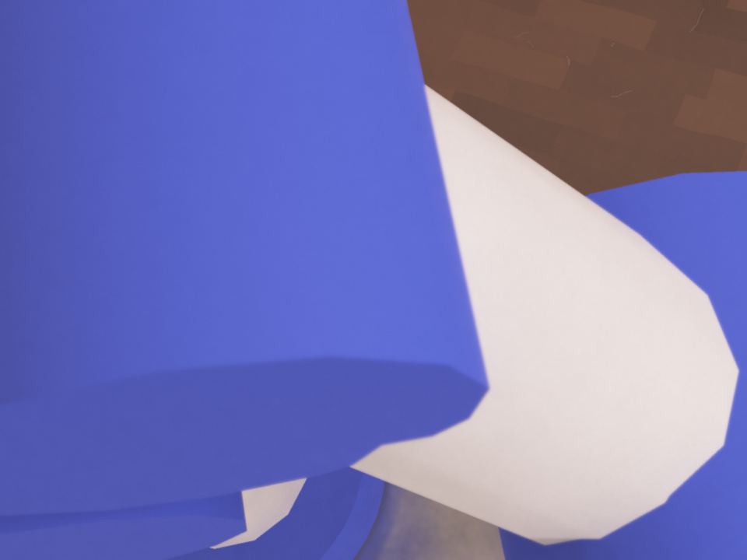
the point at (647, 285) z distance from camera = 20.1 cm.
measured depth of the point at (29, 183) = 12.6 cm.
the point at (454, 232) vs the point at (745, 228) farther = The point at (745, 228).
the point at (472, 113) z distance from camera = 47.1 cm.
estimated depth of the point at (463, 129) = 17.9 cm.
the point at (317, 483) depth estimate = 39.6 cm.
